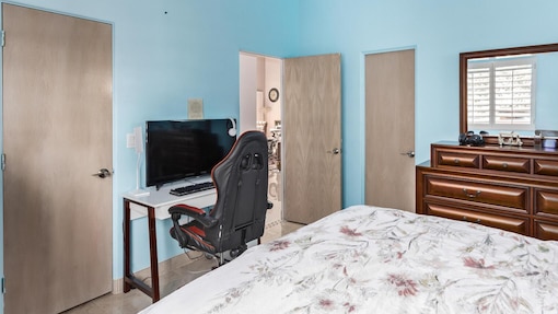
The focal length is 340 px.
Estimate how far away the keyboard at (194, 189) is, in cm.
270.1
